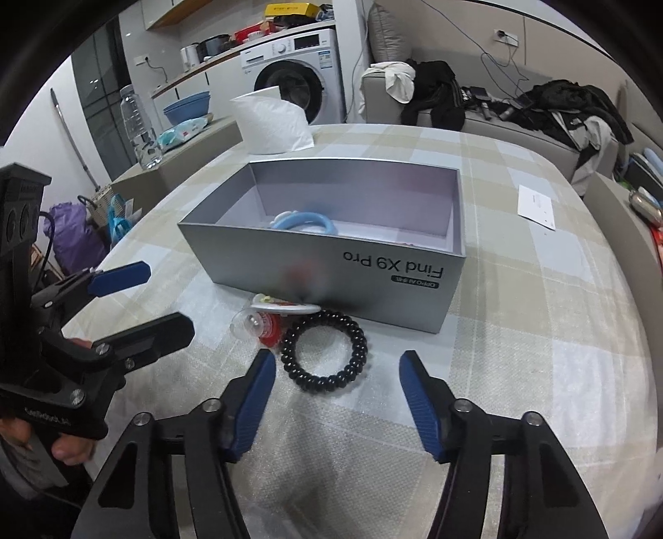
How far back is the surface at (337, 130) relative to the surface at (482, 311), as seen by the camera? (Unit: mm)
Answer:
291
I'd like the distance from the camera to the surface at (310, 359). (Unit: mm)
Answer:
145
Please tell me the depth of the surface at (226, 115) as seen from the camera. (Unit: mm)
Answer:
1354
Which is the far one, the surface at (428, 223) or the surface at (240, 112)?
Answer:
surface at (240, 112)
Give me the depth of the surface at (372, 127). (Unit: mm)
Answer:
440
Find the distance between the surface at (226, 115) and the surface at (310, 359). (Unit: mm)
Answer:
1905
